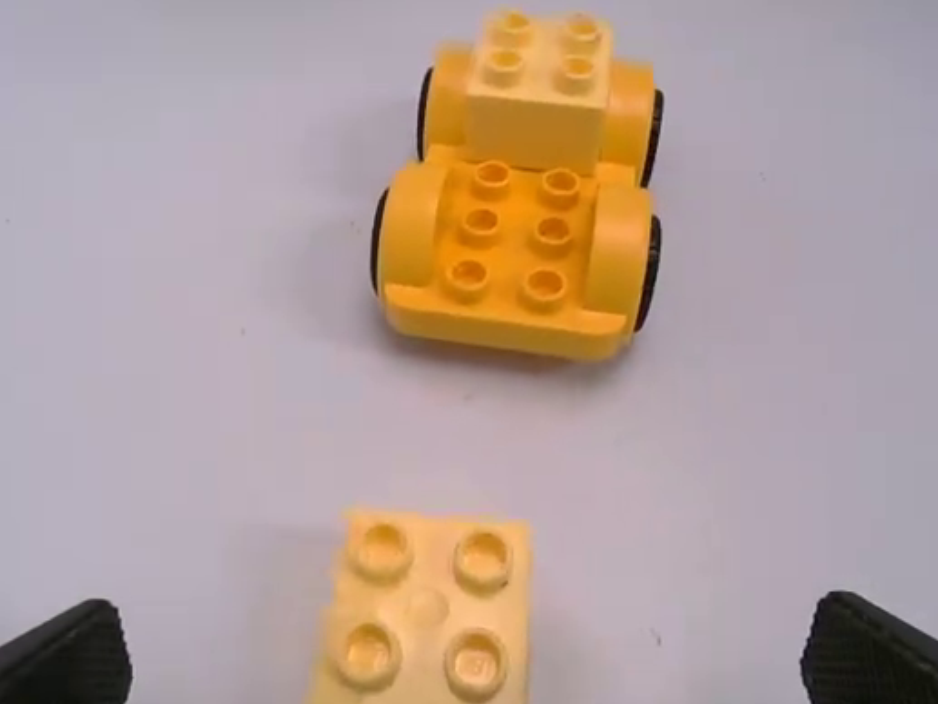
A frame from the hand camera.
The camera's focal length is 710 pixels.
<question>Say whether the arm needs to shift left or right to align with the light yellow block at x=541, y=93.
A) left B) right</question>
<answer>B</answer>
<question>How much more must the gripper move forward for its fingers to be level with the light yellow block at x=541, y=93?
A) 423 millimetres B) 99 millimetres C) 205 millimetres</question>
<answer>B</answer>
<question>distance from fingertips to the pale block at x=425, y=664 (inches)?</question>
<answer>0.4 inches.</answer>
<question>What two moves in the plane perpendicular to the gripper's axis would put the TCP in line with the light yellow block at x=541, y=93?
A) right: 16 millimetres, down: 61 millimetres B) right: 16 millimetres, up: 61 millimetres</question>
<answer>B</answer>
